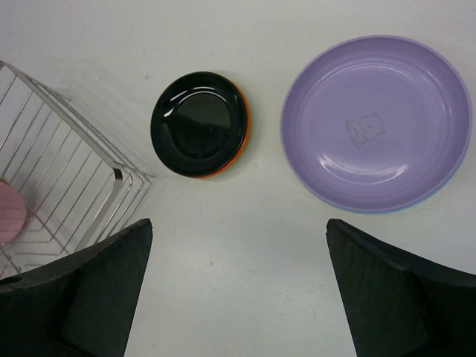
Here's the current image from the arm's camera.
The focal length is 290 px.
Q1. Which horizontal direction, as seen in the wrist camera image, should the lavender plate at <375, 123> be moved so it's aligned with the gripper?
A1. Left

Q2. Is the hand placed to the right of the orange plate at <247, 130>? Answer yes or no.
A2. No

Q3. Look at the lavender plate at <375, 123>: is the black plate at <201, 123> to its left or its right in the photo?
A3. Left

